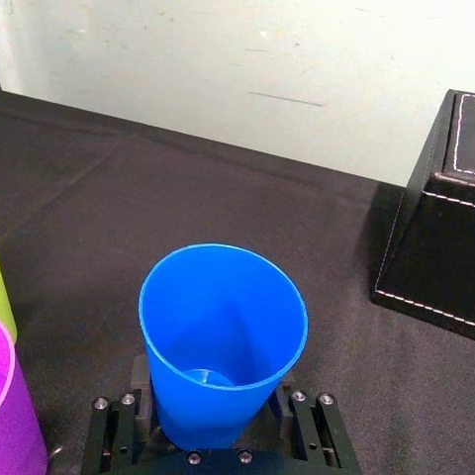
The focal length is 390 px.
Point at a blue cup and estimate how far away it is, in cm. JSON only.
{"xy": [224, 321], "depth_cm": 17.5}
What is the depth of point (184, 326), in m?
0.18
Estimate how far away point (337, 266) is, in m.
0.27
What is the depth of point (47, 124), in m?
0.44
